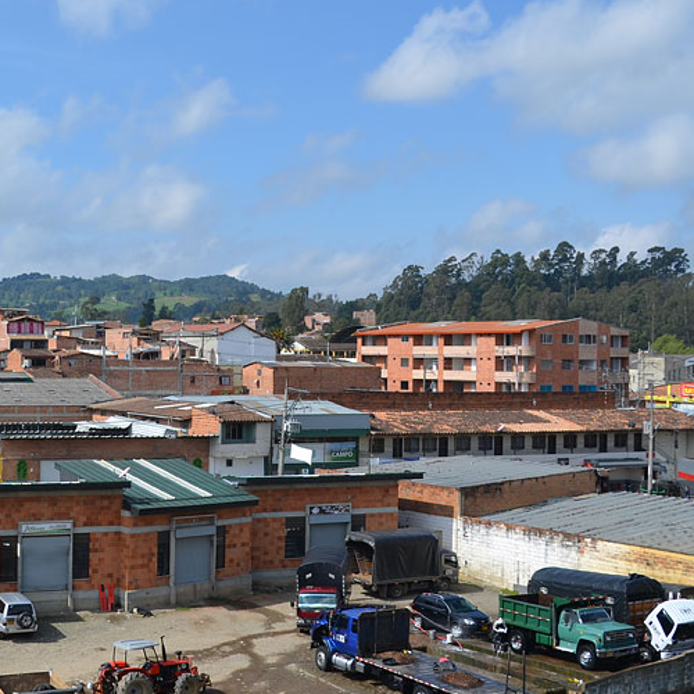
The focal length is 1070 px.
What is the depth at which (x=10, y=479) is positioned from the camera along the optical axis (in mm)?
42861

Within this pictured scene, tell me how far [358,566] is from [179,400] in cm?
2632

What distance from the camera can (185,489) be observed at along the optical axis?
34.3 metres

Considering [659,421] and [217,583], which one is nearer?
[217,583]

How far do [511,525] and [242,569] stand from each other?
9696 mm

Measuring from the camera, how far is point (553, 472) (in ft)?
145

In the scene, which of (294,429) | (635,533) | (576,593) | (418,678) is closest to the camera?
(418,678)

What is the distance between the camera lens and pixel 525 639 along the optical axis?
2834 centimetres

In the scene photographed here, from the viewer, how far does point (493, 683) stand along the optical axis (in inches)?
940

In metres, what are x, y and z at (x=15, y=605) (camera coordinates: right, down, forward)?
(-8.85, 6.92, 28.27)

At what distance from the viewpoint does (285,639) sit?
97.4ft

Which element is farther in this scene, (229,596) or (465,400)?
(465,400)

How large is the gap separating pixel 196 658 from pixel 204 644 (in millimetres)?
1315

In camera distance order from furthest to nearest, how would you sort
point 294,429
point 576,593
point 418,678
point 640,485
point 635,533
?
point 640,485 > point 294,429 > point 635,533 > point 576,593 > point 418,678

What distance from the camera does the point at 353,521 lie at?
38.5 metres

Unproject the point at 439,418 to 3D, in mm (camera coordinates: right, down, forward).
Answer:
(5272, 4097, 61386)

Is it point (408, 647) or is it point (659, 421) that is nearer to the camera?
point (408, 647)

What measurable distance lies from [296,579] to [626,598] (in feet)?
33.9

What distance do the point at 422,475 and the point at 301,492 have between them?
6759mm

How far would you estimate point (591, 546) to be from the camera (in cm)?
3513

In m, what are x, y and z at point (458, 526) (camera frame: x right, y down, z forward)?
(4.12, 6.64, 39.53)

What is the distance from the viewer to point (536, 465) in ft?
156

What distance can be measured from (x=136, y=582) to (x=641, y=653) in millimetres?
14582
